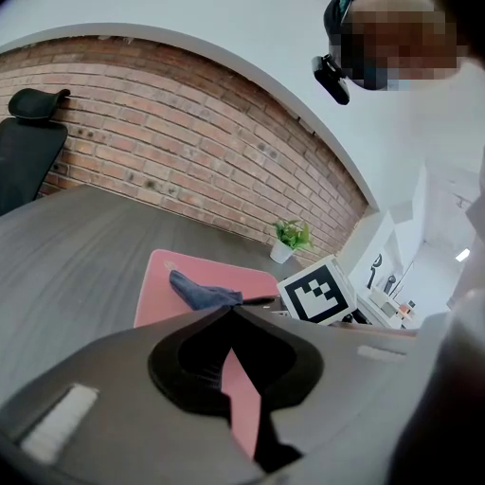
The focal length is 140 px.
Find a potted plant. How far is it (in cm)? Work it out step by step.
Pixel: (292, 233)
Opposite edges: (275, 242), (310, 240)
Size in pixels = √((310 - 275)² + (242 - 240)²) = 35 px
True size ≈ 16.2 cm
Depth = focal length × true size / size in pixels = 140 × 16.2 / 35 = 64.8 cm
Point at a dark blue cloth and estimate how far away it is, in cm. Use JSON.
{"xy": [200, 296], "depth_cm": 23.7}
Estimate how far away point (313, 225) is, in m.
0.89
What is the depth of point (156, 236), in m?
0.40
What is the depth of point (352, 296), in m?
0.12
